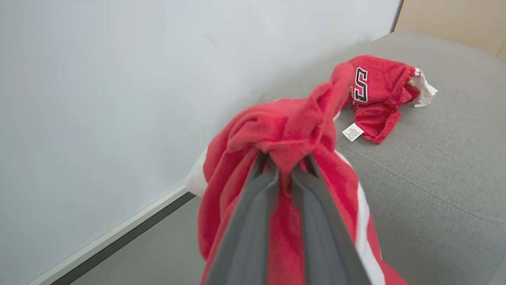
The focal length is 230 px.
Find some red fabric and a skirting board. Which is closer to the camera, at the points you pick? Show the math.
Red fabric: at (389, 91), depth ≈ 40.6 cm
Skirting board: at (83, 255), depth ≈ 47.6 cm
Depths: 40.6 < 47.6
Closer to the camera: red fabric
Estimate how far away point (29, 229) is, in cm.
38.4
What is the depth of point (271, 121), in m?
0.105
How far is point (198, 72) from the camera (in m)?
0.527
